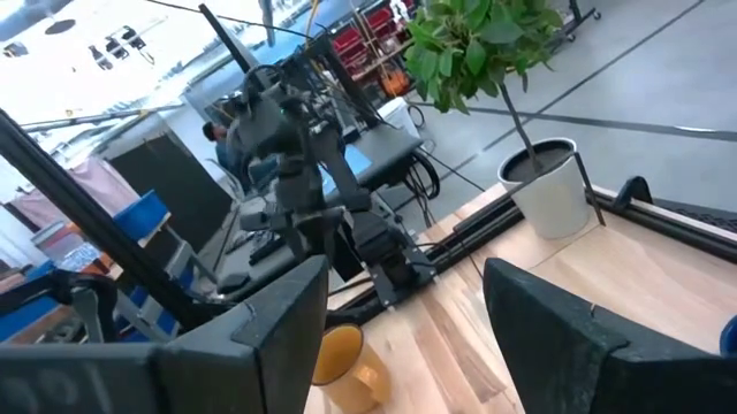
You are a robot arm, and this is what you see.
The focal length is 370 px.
### Distance of the spot at pixel (540, 33) from the lens?
0.49 m

### how far between the spot at pixel (488, 148) and the spot at pixel (540, 33)
3.06 m

### Compute the depth of the spot at pixel (717, 197) in camera coordinates.
1.69 m

### What's the distance from my viewpoint to the spot at pixel (488, 148)?
3.40 m

### From the camera, how far is the spot at pixel (541, 105)?
3.58 m

